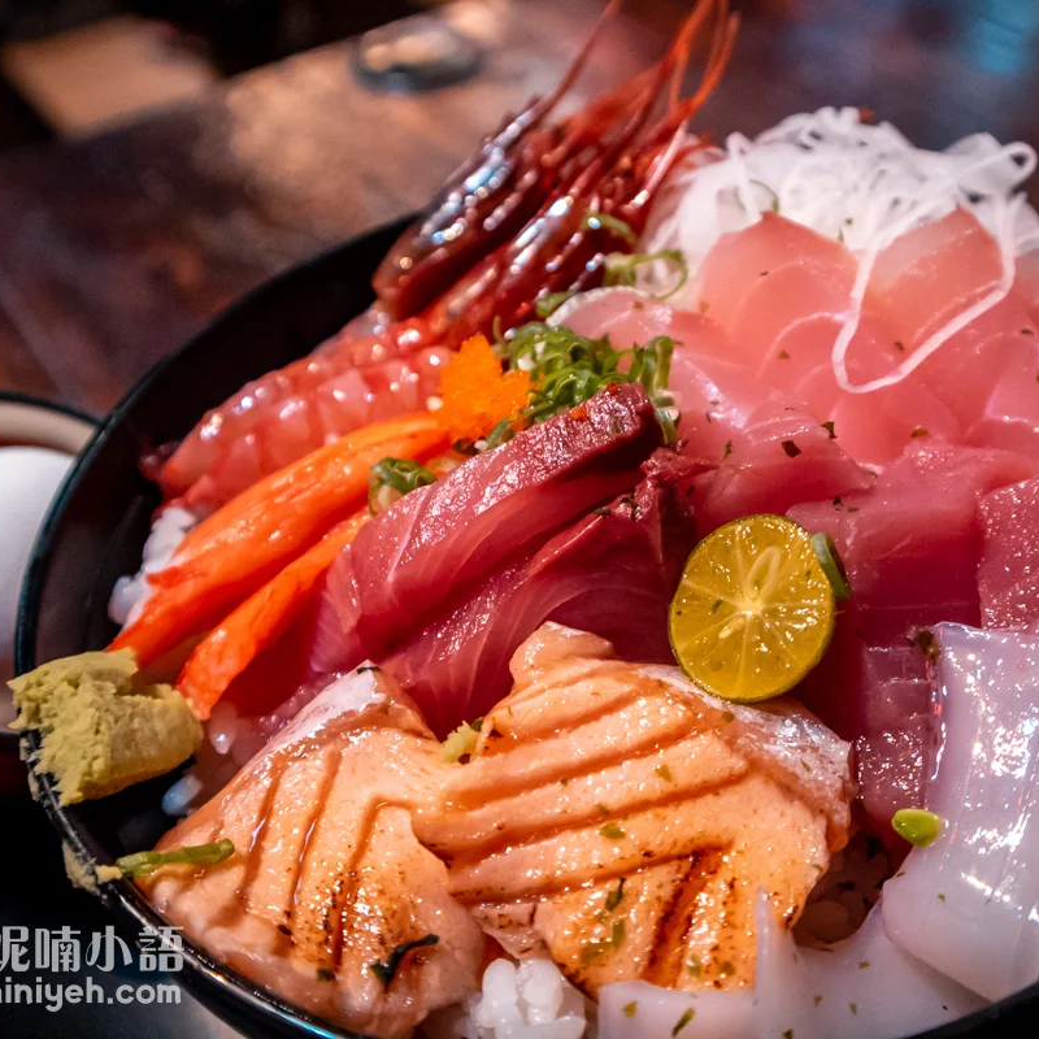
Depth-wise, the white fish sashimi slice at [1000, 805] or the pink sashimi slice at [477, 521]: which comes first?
The white fish sashimi slice
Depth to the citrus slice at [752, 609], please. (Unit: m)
About 0.165m
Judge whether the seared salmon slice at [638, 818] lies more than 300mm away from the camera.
Nope
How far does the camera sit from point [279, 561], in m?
About 0.205m
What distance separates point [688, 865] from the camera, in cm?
About 15.4cm
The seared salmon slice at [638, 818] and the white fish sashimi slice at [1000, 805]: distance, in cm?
About 4.2cm
